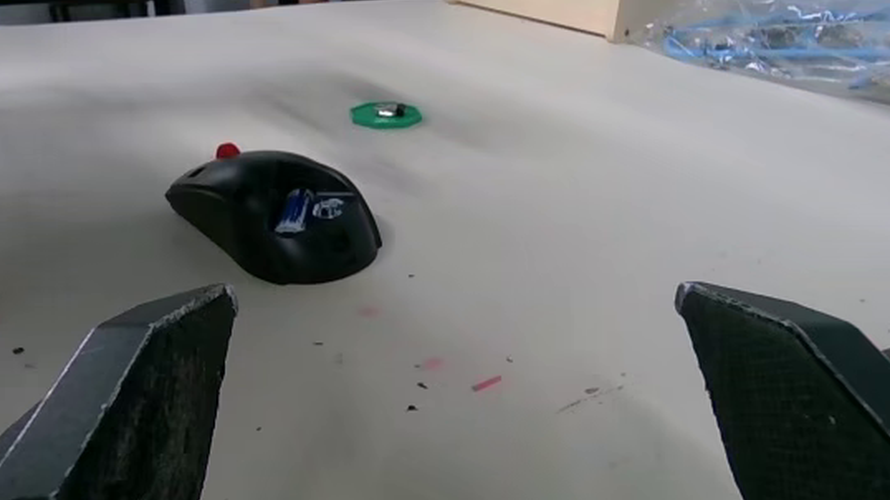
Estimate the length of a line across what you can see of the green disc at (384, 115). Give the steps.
Physical size ~ 4.7 cm
Opposite edges: (351, 115), (421, 115)
Size in pixels = 421 - 351 = 70 px
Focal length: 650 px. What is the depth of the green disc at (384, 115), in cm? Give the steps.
Depth = focal length * physical size / size in pixels = 650 * 4.7 / 70 = 43.6 cm
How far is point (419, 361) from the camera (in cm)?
21.2
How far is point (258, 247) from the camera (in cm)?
24.9
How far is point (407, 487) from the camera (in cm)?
16.5
